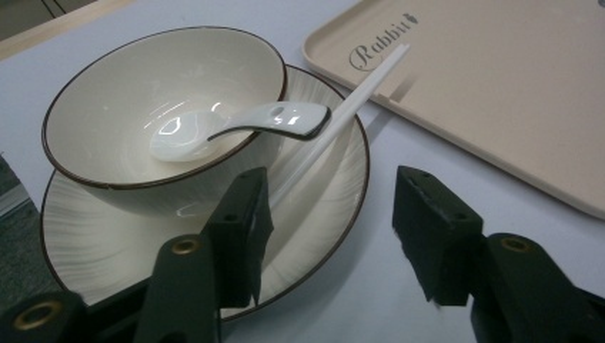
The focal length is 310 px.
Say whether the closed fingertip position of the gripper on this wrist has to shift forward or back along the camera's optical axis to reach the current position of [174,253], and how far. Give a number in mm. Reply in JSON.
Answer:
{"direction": "back", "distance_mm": 46}

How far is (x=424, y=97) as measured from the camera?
23.6 centimetres

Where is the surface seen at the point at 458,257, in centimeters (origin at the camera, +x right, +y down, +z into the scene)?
(3.7, 2.0, 7.2)

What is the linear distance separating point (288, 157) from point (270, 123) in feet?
0.17

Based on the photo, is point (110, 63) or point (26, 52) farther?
point (26, 52)

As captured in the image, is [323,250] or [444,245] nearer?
[444,245]

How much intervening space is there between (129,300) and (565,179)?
0.24 meters

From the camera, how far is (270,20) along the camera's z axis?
316mm

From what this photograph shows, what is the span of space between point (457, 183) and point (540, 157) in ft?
0.20

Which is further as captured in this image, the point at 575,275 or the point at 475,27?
the point at 475,27

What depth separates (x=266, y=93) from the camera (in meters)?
0.17

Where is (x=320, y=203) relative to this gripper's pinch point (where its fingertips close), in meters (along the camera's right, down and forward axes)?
(0.001, 0.012, 0.069)

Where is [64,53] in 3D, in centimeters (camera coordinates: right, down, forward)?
(-23.3, -11.6, 30.3)

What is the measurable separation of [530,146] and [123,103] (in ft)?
0.84

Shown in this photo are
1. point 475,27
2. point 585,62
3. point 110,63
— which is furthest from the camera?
point 475,27

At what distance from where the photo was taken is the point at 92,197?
18.0 cm

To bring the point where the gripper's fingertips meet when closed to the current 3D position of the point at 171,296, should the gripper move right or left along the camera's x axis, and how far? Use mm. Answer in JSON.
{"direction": "left", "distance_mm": 34}

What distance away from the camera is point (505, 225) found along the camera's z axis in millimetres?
175

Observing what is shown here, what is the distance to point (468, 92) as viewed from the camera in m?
0.24

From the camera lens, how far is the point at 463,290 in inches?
2.96

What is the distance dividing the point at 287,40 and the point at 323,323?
24.5 centimetres

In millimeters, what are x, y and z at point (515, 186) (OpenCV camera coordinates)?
(133, 10, 190)

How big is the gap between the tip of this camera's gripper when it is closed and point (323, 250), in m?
0.05

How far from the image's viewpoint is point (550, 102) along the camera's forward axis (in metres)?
0.23

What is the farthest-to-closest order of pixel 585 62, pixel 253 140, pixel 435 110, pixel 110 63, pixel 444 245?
pixel 585 62 → pixel 435 110 → pixel 110 63 → pixel 253 140 → pixel 444 245

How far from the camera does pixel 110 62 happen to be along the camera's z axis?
17.1 centimetres

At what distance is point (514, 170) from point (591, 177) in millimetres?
49
